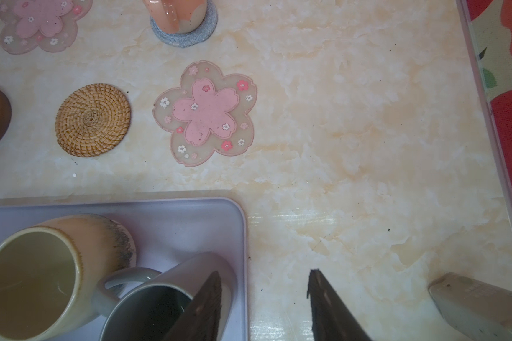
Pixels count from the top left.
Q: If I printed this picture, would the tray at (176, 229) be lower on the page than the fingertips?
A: nope
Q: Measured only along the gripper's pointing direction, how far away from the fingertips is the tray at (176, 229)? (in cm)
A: 13.7 cm
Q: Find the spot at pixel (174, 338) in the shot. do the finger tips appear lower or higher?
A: higher
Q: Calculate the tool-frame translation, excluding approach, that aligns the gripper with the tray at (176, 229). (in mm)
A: left by 113 mm, then down by 94 mm
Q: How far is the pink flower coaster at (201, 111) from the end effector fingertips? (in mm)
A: 254 mm
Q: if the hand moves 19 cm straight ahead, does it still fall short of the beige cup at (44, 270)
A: nope
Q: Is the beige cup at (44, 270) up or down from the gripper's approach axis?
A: down
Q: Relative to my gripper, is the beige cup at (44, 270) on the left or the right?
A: left
